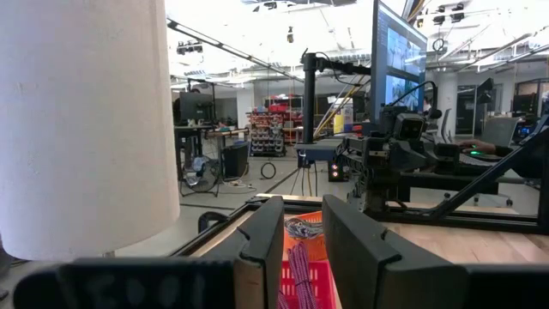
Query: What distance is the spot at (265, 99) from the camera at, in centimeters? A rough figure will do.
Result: Approx. 458 cm
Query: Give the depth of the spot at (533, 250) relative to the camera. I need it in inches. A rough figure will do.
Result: Approx. 16 in
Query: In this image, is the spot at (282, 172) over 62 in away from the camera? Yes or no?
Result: Yes
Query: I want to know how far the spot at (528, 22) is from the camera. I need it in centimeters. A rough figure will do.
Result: Approx. 379 cm
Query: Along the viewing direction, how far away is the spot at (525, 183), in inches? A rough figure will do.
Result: Approx. 25 in
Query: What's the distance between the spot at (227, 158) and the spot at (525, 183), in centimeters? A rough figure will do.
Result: Approx. 316 cm
